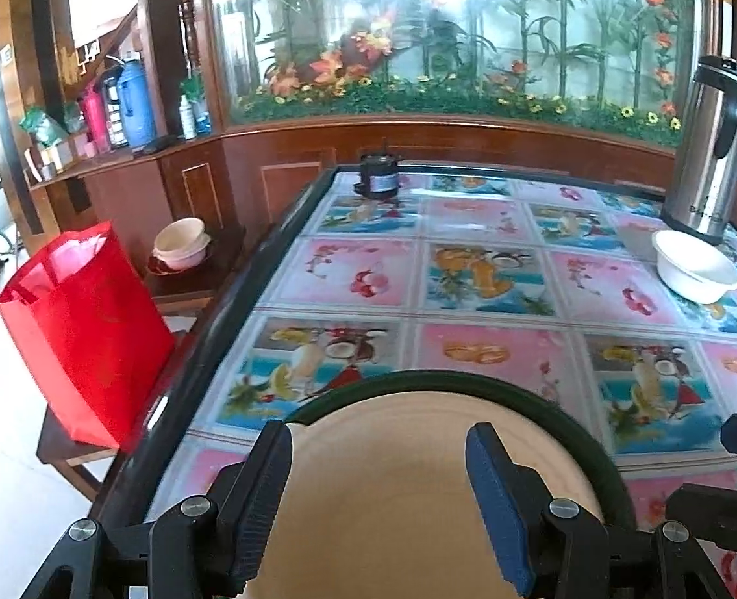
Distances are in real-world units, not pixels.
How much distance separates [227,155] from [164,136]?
0.888ft

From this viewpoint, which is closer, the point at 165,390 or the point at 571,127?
the point at 165,390

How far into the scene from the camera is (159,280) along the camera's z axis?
3.091ft

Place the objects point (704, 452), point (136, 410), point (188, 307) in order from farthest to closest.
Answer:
point (188, 307)
point (136, 410)
point (704, 452)

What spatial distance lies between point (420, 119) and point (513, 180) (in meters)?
0.68

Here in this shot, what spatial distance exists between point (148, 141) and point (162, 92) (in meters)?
0.20

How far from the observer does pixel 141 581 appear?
57 mm

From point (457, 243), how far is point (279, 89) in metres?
1.10

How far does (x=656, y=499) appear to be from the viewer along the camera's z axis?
0.615 feet

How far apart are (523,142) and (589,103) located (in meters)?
0.32

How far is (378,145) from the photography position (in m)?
1.26

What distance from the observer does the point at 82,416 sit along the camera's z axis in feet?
1.61

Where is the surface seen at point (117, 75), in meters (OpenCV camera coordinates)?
(-1.000, -0.922, 1.187)

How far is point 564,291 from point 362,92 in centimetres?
111.0

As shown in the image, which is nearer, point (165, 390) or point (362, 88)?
point (165, 390)

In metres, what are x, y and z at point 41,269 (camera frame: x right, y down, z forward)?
(-0.590, -0.071, 0.543)

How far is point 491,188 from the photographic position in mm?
604

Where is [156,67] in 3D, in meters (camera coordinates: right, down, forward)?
(-0.774, -0.871, 1.146)

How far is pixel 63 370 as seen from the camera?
0.43 m

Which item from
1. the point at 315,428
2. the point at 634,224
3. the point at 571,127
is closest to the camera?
the point at 315,428

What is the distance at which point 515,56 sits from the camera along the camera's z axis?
1.10 metres

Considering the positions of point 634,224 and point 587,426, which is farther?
point 634,224

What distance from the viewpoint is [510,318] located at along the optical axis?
13.53 inches
